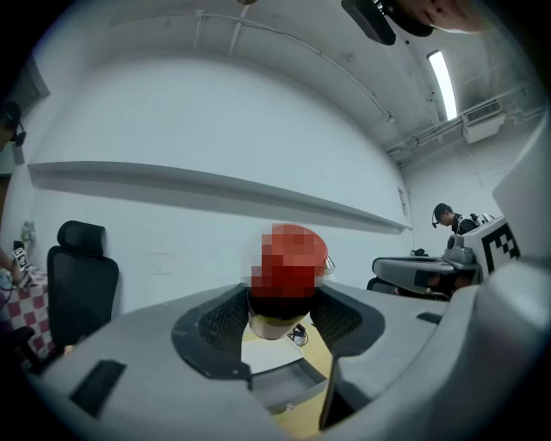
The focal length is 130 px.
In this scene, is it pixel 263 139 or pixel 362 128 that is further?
pixel 362 128

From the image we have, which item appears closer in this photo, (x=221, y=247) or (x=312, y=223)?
(x=221, y=247)

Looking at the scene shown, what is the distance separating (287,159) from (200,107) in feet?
2.364

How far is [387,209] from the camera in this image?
1.558 m

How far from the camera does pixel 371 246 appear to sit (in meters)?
1.449

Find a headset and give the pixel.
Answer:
(441,209)

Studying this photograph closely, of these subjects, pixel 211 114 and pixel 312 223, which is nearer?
pixel 211 114

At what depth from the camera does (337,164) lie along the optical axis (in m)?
1.130

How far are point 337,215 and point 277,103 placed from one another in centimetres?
121.7

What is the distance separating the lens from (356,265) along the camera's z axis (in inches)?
48.82

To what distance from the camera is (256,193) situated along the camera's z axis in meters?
0.878

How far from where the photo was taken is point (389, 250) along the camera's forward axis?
172.6 cm

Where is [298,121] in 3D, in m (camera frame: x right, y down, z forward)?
(0.197, -0.890, 1.018)

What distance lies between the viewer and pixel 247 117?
0.786 m

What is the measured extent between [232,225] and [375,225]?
187.8cm

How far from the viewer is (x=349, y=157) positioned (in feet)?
4.259

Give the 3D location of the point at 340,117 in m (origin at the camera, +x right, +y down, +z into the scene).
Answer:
(0.925, -1.479, 1.493)

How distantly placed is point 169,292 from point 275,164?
3.272ft
